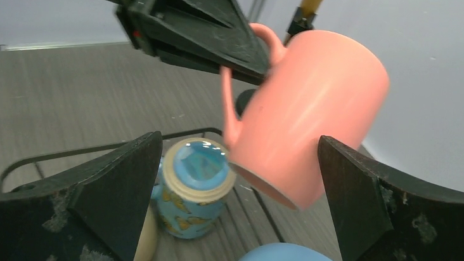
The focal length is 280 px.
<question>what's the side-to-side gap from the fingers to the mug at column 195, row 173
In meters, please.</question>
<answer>left: 0.049</answer>
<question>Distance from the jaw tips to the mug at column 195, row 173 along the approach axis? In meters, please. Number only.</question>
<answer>0.055</answer>
